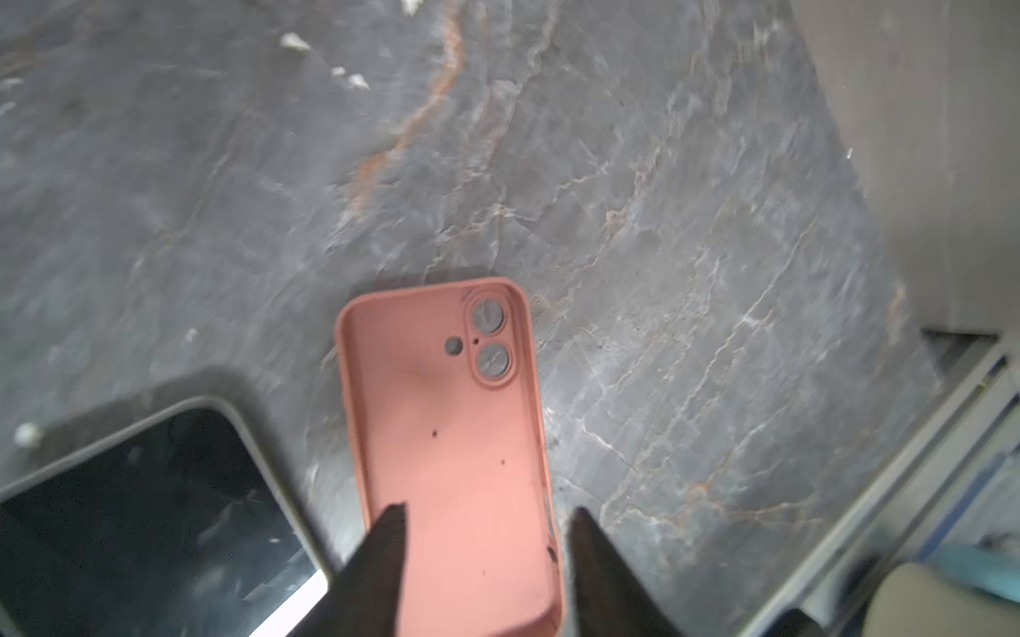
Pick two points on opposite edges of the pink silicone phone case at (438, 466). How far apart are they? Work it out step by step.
Actual span ≈ 7.9 cm
Edge pixels: (357, 477), (546, 453)
Apparent span = √((546 − 357)² + (477 − 453)²) = 191 px
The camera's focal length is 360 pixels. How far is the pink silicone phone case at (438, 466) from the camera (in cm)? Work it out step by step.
Distance from the camera = focal length × actual span / apparent span = 360 × 7.9 / 191 = 14.9 cm
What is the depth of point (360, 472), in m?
0.140
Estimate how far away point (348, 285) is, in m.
0.139
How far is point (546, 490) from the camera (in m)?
0.161
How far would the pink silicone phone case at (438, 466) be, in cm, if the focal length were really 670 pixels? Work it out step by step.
Distance from the camera = focal length × actual span / apparent span = 670 × 7.9 / 191 = 27.7 cm
